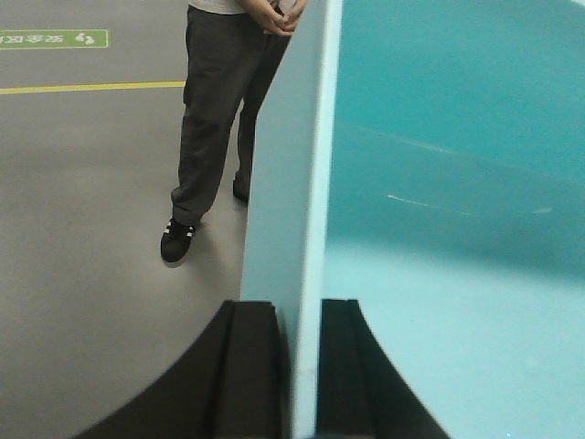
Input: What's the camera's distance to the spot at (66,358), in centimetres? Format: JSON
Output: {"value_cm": 123.8}
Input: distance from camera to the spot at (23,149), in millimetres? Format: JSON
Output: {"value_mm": 1858}
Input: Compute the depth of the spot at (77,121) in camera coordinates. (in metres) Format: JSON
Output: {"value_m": 2.055}
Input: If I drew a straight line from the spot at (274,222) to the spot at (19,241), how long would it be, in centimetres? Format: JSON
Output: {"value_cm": 159.9}
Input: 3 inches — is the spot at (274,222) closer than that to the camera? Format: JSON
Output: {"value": false}
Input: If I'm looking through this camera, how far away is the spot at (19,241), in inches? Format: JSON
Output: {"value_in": 59.1}
